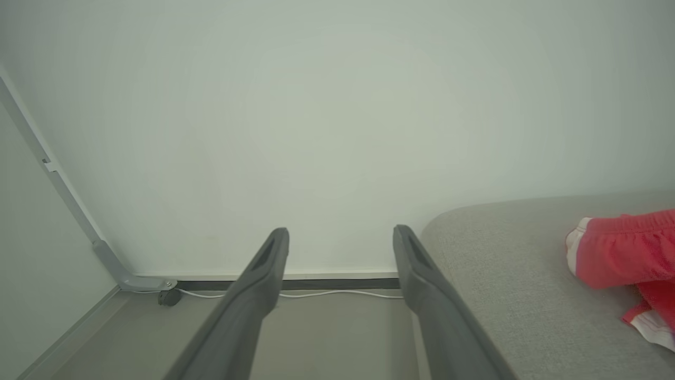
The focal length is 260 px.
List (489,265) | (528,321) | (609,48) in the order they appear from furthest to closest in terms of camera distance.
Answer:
(609,48) > (489,265) > (528,321)

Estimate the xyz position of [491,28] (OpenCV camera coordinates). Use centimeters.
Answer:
(27.7, -32.5, 44.9)

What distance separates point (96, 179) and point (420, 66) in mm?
913

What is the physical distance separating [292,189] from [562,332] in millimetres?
576

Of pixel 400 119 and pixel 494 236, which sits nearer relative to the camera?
pixel 494 236

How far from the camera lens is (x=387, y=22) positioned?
0.469 m

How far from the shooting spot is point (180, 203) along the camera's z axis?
29.24 inches

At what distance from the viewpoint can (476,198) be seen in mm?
619

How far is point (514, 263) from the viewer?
1.017 ft

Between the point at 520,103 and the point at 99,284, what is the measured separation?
1265 mm

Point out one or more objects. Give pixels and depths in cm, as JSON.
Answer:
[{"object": "seat", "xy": [501, 274], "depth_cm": 30.3}]

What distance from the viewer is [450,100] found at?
0.520 m

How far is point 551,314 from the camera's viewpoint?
0.239 m

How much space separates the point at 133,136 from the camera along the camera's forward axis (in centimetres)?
65.1

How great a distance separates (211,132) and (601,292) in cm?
72.7

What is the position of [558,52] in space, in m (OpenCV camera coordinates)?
(0.405, -0.288, 0.452)

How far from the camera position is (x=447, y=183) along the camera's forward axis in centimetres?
61.2

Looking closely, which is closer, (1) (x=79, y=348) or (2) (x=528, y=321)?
(2) (x=528, y=321)
